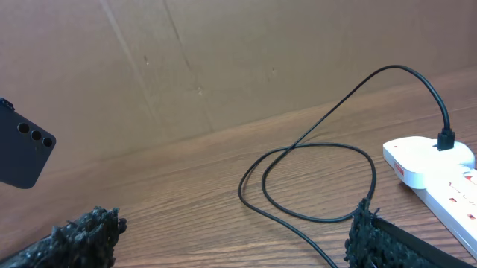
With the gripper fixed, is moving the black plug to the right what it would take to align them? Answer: no
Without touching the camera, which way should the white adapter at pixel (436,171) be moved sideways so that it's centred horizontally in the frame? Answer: left
